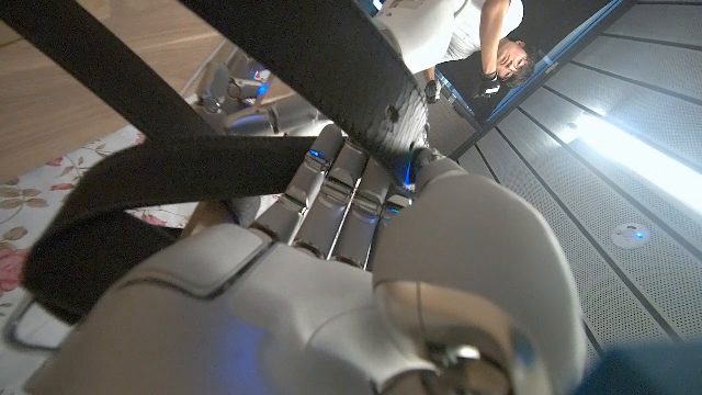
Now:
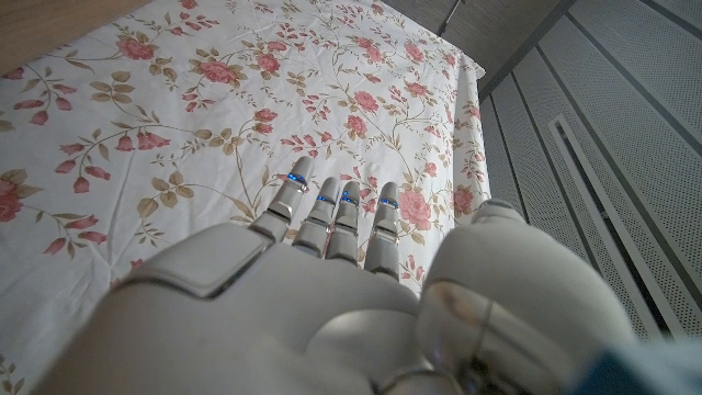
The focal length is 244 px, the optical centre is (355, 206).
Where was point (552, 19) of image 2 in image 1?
[466, 146]
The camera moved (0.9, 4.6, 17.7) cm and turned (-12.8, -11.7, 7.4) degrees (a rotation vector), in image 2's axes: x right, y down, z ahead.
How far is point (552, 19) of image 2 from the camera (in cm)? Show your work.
Match in image 1: (466, 146)
Lens distortion: small, but non-square pixels can throw off triangulation
Estimated depth: about 161.4 cm
